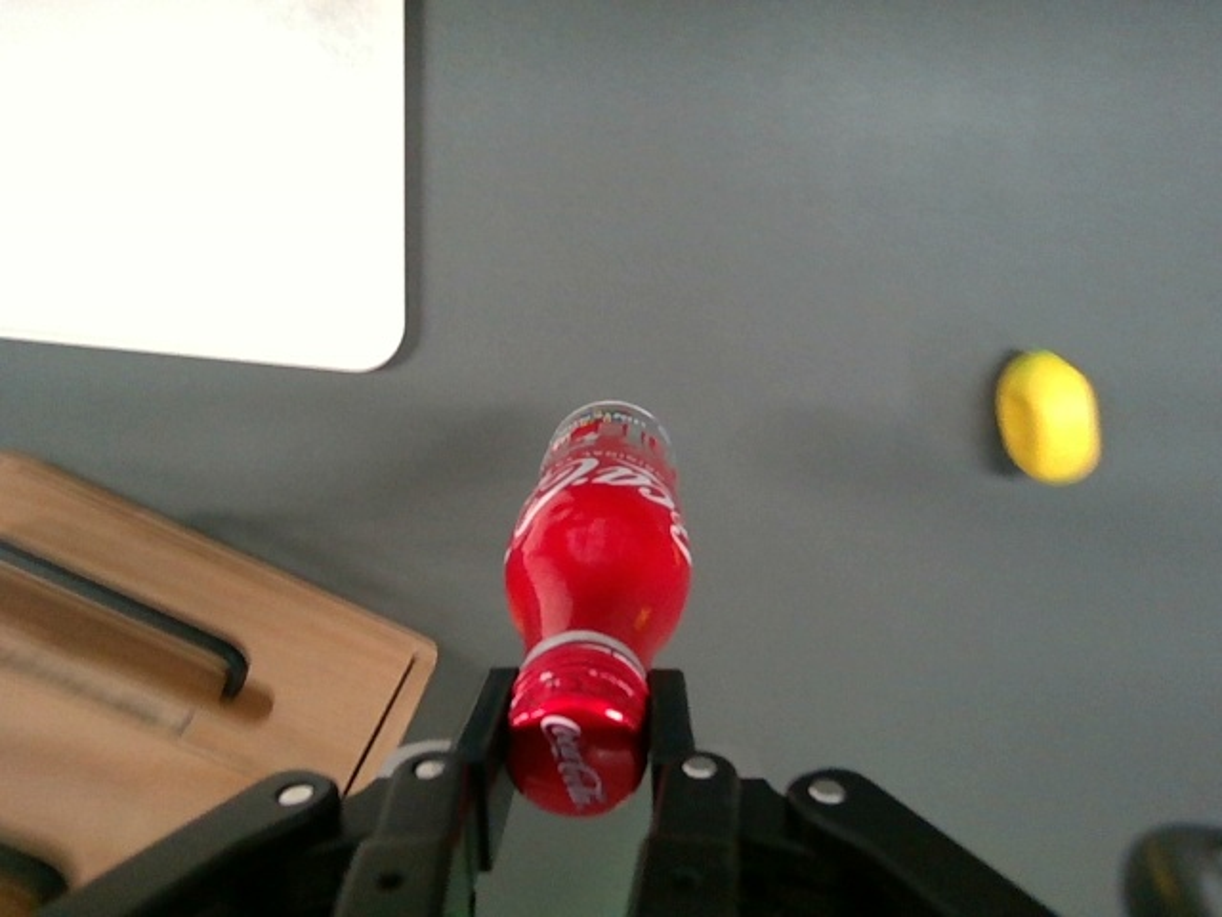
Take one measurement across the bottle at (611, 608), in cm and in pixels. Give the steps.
True size ≈ 4.3 cm
Edges: (510, 608), (682, 608)
Size in the image = 682 − 510 = 172 px
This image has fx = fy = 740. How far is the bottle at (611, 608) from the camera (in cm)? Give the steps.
Depth = focal length × true size / size in the image = 740 × 4.3 / 172 = 18.5 cm
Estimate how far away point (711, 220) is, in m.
0.448
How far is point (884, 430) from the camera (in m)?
0.494
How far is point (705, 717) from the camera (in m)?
0.574
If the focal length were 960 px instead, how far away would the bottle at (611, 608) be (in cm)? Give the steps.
Depth = focal length × true size / size in the image = 960 × 4.3 / 172 = 24.0 cm
